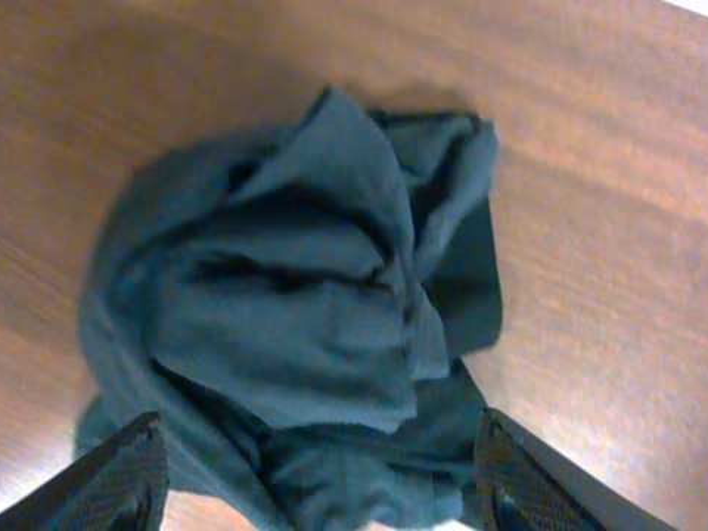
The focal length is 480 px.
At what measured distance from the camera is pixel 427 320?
288 mm

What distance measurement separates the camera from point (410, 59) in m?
0.371

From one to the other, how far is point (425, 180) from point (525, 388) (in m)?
0.176

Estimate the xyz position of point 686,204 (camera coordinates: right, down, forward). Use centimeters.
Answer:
(25.1, -4.6, 37.6)

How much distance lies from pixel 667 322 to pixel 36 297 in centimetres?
48.6

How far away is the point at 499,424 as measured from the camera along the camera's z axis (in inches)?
3.38

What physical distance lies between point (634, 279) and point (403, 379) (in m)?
0.217

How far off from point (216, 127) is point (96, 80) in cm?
10.3

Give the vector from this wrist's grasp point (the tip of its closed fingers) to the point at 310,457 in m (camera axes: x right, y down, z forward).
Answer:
(-0.023, 0.098, 0.232)

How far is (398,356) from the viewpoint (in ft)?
0.896

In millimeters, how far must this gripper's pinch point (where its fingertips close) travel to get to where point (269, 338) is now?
167

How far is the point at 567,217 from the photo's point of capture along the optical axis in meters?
0.373

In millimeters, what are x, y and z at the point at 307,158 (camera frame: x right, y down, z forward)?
(-25, -57, 254)

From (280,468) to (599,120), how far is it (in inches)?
13.66

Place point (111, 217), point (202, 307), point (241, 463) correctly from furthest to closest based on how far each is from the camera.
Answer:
point (111, 217)
point (241, 463)
point (202, 307)

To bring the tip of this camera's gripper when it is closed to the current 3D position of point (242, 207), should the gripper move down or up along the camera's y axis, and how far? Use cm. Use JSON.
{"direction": "up", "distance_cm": 6.7}

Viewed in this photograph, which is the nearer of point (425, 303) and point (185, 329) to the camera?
point (185, 329)

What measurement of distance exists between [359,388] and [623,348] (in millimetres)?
226

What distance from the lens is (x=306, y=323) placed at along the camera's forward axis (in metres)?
0.257

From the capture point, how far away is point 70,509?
0.192 ft

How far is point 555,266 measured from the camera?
1.221 ft

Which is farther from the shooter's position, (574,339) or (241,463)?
(574,339)

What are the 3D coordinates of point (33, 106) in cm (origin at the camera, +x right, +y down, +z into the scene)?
(-25.3, -12.5, 35.9)

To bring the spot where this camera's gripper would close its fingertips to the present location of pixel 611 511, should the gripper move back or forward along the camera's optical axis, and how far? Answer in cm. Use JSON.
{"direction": "back", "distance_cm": 3.5}

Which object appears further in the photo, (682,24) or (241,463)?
(682,24)

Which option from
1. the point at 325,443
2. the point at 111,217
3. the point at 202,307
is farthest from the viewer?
the point at 111,217

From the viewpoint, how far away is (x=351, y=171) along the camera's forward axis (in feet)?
0.864
